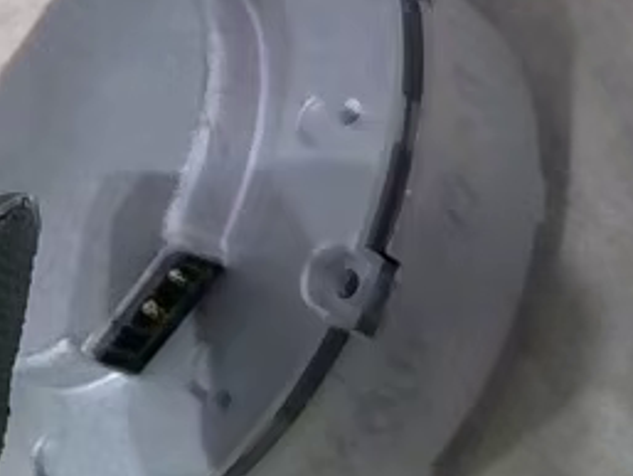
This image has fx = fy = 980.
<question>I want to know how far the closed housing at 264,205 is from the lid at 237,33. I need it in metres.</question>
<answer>0.021 metres</answer>
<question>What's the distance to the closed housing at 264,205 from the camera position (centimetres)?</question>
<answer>10.0 centimetres</answer>
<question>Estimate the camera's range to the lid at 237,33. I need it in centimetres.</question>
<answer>10.8 centimetres</answer>
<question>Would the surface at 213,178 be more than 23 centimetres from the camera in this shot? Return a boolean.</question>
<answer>False</answer>
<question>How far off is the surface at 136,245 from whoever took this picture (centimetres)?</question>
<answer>10.2 centimetres</answer>
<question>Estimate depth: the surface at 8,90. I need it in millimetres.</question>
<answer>138 millimetres</answer>
